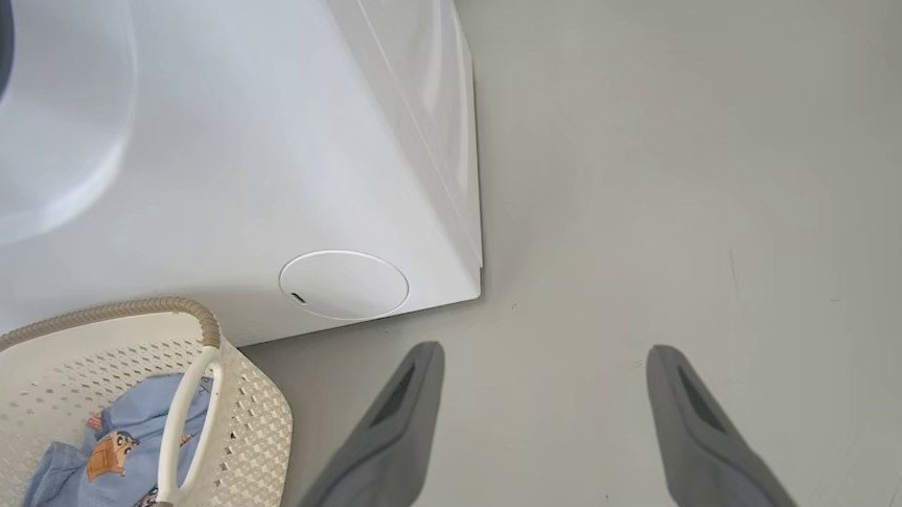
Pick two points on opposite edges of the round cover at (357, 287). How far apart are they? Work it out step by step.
Physical size ≈ 10.2 cm
Edge pixels: (280, 287), (409, 287)
Size in pixels = 409 - 280 = 129 px
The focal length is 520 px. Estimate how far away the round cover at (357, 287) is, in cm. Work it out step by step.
Distance = focal length * physical size / size in pixels = 520 * 10.2 / 129 = 41.1 cm
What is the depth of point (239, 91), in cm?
26.5
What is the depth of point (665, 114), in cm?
54.3
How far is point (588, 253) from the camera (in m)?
0.47
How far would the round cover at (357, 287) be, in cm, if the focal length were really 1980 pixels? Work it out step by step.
Distance = focal length * physical size / size in pixels = 1980 * 10.2 / 129 = 156.6 cm
